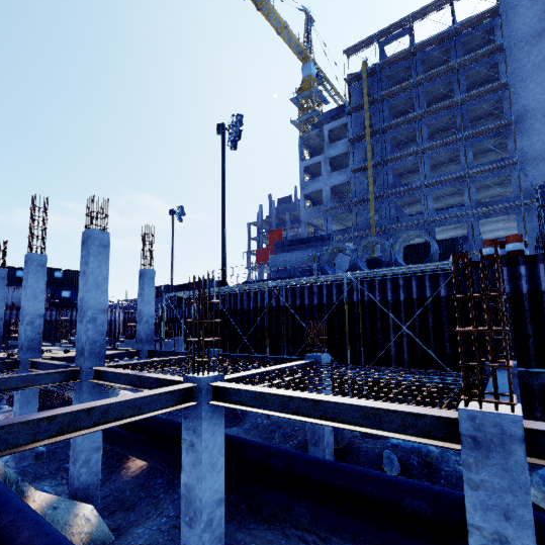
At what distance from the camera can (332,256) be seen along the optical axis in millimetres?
16922

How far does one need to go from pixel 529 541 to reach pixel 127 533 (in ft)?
30.9

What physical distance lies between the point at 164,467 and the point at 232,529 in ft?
10.1

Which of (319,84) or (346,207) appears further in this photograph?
(319,84)

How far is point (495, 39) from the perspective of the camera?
111ft

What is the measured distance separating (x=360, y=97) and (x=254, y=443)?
44607 mm

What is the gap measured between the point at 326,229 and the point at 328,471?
124 feet

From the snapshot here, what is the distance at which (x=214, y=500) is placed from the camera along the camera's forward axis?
6.18 m

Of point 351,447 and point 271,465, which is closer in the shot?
point 271,465

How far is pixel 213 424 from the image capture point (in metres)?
6.39

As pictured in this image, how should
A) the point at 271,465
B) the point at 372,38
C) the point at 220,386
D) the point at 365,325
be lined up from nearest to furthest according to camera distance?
the point at 220,386, the point at 271,465, the point at 365,325, the point at 372,38

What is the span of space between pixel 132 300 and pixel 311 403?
5973cm

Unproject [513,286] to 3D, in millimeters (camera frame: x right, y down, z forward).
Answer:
(8375, 512, 11296)

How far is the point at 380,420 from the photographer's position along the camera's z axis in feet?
14.7

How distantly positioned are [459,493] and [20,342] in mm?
14787

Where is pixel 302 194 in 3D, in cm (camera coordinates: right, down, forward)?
(422, -1079, 4569)

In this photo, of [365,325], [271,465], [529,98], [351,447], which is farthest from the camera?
[529,98]

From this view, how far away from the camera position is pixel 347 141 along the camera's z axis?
140ft

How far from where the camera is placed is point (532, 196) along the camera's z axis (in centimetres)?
3048

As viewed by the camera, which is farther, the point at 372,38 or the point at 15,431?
the point at 372,38

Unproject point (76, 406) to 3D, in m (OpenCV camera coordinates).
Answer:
(-2.91, 2.00, 4.71)

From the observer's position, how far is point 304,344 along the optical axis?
1564 cm

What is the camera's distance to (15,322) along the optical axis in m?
32.0
